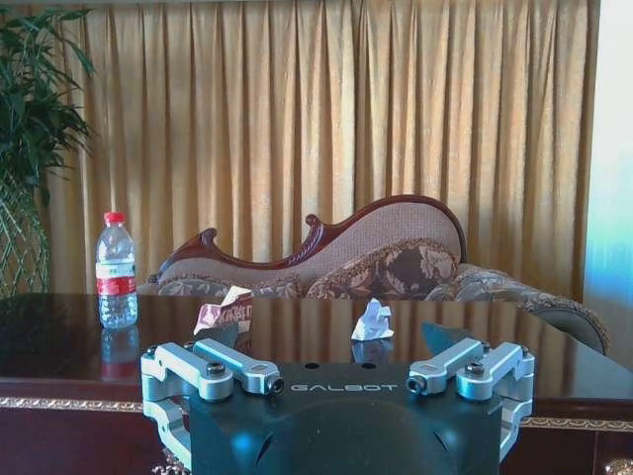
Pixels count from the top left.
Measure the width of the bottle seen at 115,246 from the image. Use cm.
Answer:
6.3cm
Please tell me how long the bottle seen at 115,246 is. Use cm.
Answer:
20.6cm
